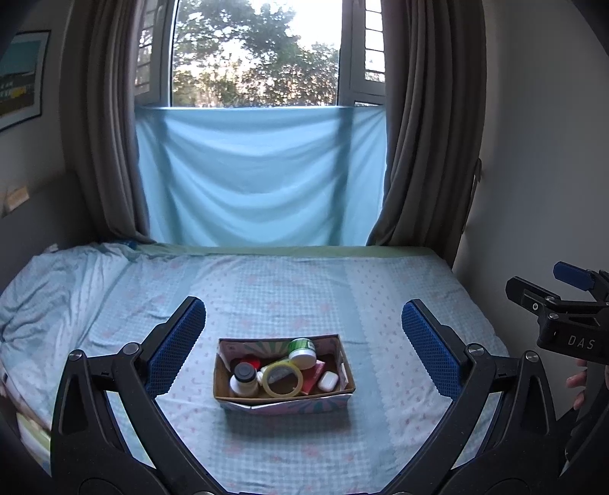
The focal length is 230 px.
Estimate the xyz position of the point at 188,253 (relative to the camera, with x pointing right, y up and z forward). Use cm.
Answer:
(-51.3, -8.5, 95.7)

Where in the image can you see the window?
[263, 57]

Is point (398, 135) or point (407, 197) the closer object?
point (398, 135)

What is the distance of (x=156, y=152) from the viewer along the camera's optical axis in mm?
979

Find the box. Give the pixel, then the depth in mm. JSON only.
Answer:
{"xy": [284, 375], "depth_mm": 516}

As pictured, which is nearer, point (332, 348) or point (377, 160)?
point (332, 348)

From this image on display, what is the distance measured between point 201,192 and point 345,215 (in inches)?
30.04

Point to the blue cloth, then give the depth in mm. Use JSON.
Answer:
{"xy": [259, 175], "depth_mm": 1087}

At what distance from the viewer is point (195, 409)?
41.2 centimetres

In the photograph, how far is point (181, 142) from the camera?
3.192ft

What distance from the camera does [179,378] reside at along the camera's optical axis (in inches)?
18.91

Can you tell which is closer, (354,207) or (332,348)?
(332,348)

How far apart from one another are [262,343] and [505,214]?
1039 millimetres

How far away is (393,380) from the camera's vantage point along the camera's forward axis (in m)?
0.51

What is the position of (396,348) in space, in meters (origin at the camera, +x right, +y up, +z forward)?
(0.278, -0.343, 0.602)

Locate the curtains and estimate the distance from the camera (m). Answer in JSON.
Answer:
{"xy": [430, 126], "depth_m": 0.766}

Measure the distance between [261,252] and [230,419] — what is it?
694 millimetres

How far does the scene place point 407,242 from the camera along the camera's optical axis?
1086mm

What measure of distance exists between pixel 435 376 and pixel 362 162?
112.0 centimetres

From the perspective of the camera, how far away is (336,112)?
3.156ft

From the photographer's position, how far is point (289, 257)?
964 mm
